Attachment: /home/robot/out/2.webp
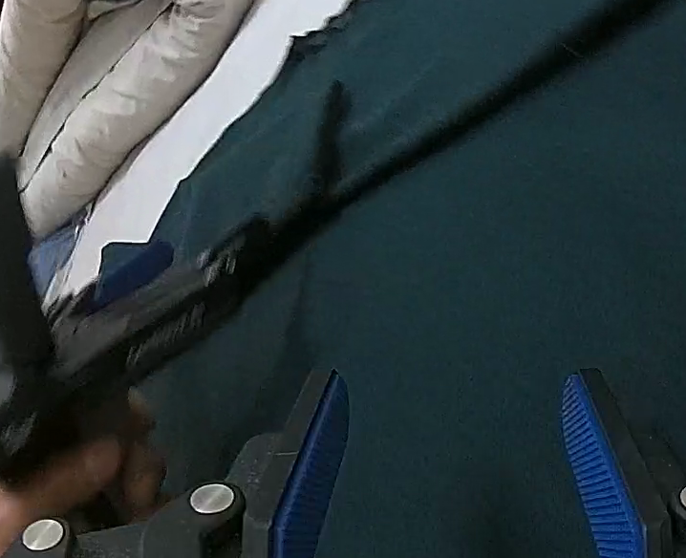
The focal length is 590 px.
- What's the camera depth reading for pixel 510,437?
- 0.164 m
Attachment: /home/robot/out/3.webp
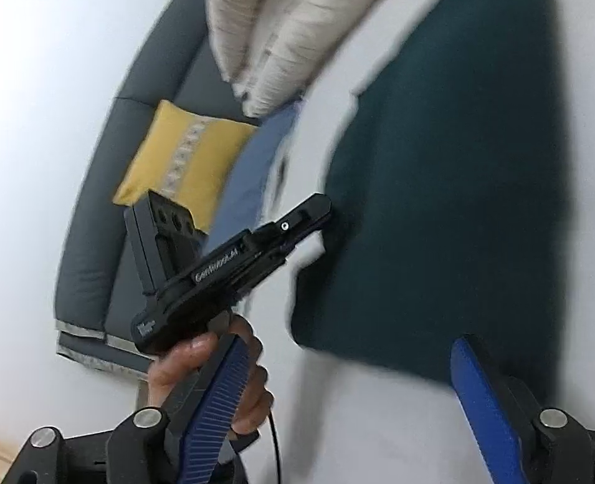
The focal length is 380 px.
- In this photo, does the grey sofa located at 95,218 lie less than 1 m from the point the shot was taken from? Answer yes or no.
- no
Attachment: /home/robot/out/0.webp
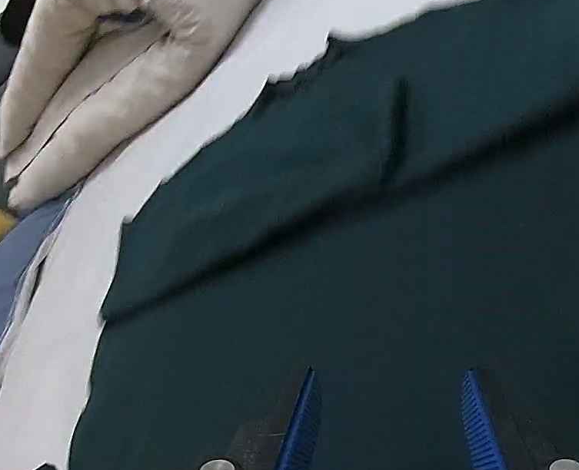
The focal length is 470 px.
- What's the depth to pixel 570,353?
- 0.155 m
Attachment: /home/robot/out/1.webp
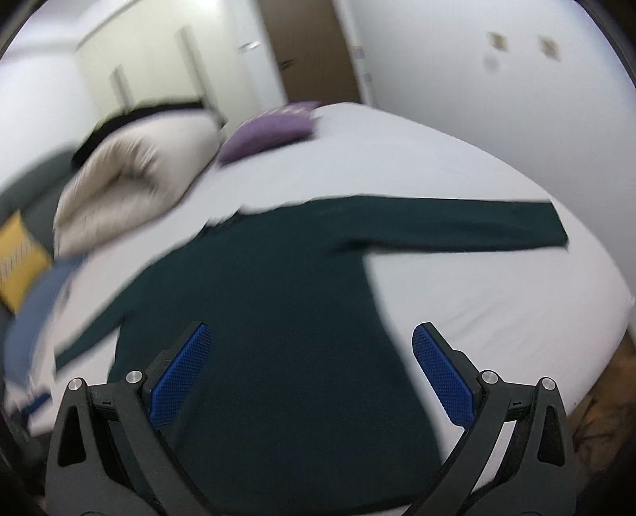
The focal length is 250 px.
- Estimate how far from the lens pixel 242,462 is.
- 0.178 m
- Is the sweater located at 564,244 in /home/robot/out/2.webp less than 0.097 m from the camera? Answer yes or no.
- no
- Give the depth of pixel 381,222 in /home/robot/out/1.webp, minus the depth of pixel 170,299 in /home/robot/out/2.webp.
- 0.162 m
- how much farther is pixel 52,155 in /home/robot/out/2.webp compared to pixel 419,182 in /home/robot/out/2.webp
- 0.844 m
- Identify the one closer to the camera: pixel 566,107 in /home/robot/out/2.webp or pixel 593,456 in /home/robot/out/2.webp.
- pixel 593,456 in /home/robot/out/2.webp
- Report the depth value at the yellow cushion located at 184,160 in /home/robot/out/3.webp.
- 1.352 m
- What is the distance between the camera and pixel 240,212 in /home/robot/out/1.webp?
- 0.558 m
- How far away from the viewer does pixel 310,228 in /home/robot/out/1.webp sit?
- 0.437 m
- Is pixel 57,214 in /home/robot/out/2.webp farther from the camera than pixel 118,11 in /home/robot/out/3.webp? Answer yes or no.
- no
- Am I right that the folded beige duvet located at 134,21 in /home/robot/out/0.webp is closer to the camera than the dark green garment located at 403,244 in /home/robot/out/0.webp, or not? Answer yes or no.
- no
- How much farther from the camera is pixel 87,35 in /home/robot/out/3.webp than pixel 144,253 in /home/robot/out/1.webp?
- 1.113 m
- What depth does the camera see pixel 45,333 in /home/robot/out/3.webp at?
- 1.486 m
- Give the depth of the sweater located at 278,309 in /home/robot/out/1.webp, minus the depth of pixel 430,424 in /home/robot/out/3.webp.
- 0.161 m
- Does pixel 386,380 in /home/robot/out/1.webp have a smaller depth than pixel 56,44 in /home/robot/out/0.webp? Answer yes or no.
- yes
